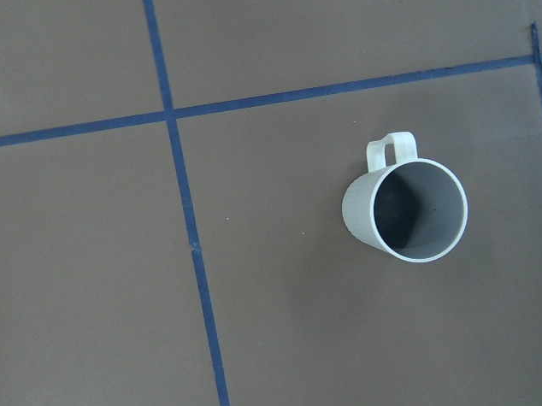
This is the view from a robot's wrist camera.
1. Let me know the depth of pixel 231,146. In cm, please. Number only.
40.0
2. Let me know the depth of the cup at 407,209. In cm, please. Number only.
40.9
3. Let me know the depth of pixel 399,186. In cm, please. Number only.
40.8
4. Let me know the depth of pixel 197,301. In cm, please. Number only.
39.6
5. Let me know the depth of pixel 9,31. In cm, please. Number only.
38.2
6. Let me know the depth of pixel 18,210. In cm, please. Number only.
38.2
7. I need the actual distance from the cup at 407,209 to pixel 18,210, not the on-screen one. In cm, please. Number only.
38.4
